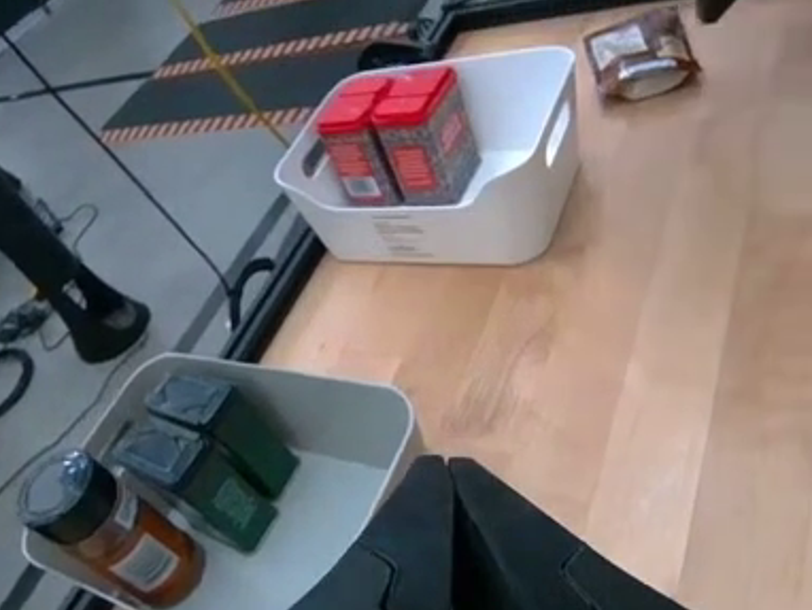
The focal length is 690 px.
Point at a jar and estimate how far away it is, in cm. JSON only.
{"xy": [77, 506], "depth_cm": 32.6}
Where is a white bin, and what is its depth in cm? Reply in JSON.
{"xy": [492, 230], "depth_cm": 44.5}
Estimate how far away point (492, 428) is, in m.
0.395
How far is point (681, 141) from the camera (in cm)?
48.5
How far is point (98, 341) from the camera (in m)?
2.071
